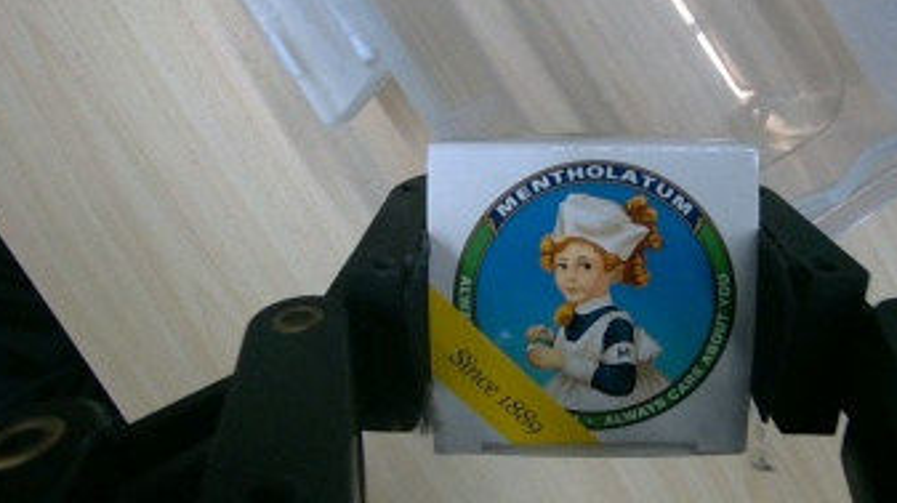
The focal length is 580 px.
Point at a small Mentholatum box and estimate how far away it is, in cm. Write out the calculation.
Position in the image: (594, 230)
Endpoints: (429, 296), (754, 296)
Size in the image = 754 - 429 = 325 px
True size ~ 4.6 cm
Distance = focal length * true size / size in the image = 580 * 4.6 / 325 = 8.2 cm
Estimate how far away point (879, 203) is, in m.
0.295
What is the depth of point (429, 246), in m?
0.082
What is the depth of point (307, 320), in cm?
6.9
